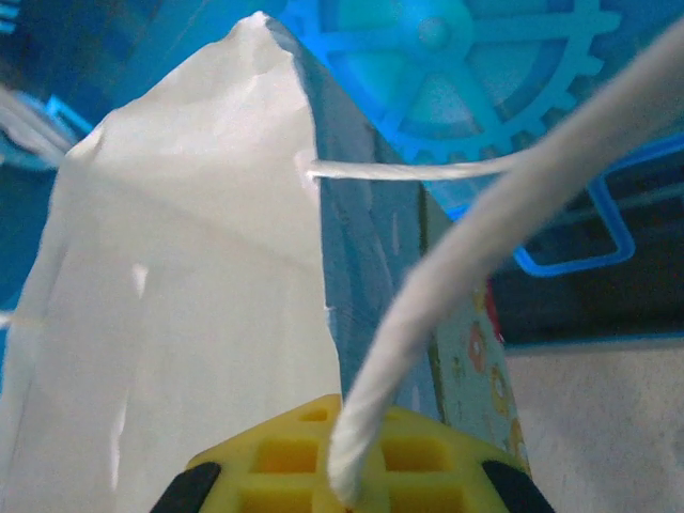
(1) When you look at this picture and think about how far things are from the camera, which would you say is nearer, point (631, 158) or point (560, 419)?
Solution: point (631, 158)
(2) Of the two, point (451, 444) and point (3, 121), which one is farther back?
Solution: point (3, 121)
(3) Could you estimate how far point (664, 385) is from the camera in mm?
Solution: 516
(4) Camera-to-point (2, 145) range in mm?
Solution: 628
